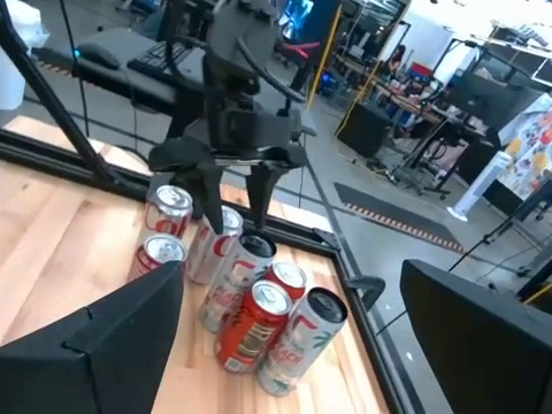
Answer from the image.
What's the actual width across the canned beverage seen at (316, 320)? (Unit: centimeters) 5.2
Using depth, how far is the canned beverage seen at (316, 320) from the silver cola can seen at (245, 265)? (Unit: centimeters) 11.2
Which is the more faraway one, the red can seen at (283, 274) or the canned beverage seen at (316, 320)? red can
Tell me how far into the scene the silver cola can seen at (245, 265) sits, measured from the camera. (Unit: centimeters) 47.6
